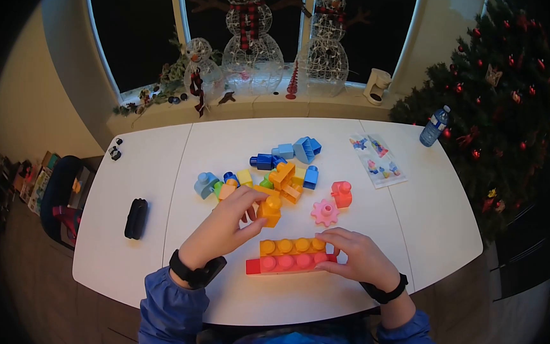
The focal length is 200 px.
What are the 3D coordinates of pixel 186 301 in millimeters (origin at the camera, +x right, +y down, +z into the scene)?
(-136, 194, 227)

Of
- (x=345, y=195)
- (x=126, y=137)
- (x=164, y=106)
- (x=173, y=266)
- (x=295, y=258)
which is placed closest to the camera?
(x=173, y=266)

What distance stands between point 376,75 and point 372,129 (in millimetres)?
885

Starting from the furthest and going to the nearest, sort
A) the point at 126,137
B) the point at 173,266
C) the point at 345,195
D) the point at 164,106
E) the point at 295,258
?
the point at 164,106, the point at 126,137, the point at 345,195, the point at 295,258, the point at 173,266

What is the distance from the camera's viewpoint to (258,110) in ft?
4.294

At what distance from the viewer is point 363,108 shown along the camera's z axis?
1298mm

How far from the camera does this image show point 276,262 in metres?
0.321

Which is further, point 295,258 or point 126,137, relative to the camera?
point 126,137

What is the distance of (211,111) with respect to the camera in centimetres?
126.7

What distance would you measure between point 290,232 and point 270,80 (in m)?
1.108

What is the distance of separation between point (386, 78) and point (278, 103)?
862 mm

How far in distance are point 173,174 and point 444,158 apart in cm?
96.9

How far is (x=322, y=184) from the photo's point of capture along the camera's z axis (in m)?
0.494

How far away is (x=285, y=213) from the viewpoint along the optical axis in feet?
1.487

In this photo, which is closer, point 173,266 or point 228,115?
point 173,266

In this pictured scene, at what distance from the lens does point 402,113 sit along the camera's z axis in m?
0.983

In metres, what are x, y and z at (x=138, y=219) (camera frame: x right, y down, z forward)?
(-0.358, 0.122, 0.410)

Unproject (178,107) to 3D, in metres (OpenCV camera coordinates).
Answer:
(-0.687, -0.458, 1.228)

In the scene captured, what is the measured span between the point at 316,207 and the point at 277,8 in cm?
118.6

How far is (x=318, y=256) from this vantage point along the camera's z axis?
32.3cm

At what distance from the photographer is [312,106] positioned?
51.63 inches

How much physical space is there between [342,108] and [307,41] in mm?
552

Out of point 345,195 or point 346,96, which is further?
point 346,96
